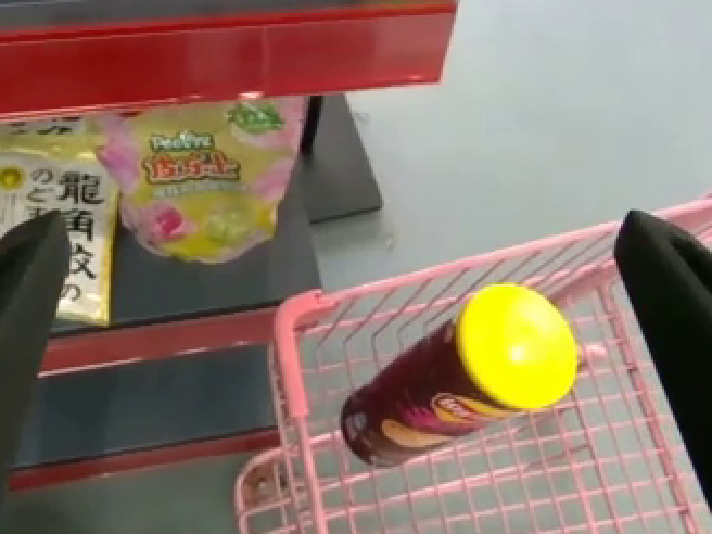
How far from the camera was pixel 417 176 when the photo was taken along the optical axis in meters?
1.42

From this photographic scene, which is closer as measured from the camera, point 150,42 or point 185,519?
point 150,42

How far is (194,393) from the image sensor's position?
1011 millimetres

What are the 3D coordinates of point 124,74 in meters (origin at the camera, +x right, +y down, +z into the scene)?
(-0.097, -0.081, 0.292)

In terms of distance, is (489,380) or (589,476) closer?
(489,380)

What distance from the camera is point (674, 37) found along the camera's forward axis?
5.511 feet

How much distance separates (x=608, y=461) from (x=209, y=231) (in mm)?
863

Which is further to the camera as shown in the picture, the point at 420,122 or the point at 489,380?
the point at 420,122

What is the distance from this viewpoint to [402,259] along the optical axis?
4.422ft

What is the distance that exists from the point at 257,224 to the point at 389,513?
640 millimetres

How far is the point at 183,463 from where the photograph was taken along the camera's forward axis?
1.09m

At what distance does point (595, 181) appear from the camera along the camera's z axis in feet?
4.91

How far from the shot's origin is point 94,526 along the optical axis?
103.5 centimetres

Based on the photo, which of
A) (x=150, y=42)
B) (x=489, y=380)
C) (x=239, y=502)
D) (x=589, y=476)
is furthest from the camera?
(x=589, y=476)

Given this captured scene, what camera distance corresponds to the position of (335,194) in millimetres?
1283

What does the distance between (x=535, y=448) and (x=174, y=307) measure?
757 millimetres

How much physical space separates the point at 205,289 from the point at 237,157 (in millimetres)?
157

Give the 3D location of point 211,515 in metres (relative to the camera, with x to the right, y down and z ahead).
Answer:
(-0.220, 0.380, 1.073)

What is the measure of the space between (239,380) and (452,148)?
688mm

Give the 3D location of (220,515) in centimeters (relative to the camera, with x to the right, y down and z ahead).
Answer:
(-20.7, 38.0, 107.6)

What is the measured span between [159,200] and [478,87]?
105.8 centimetres

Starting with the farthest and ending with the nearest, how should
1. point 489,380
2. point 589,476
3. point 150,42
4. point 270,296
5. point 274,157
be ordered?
point 589,476 → point 270,296 → point 274,157 → point 489,380 → point 150,42

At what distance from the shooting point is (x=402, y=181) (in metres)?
1.41
